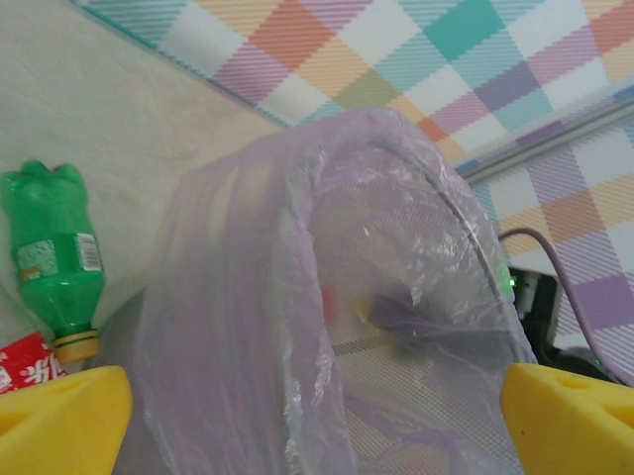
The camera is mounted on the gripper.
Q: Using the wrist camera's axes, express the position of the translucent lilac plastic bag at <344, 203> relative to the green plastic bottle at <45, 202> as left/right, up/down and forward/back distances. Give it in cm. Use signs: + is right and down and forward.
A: [+24.6, +0.0, +1.3]
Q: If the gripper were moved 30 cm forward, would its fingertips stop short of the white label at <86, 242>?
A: No
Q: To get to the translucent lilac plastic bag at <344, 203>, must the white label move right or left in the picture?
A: right
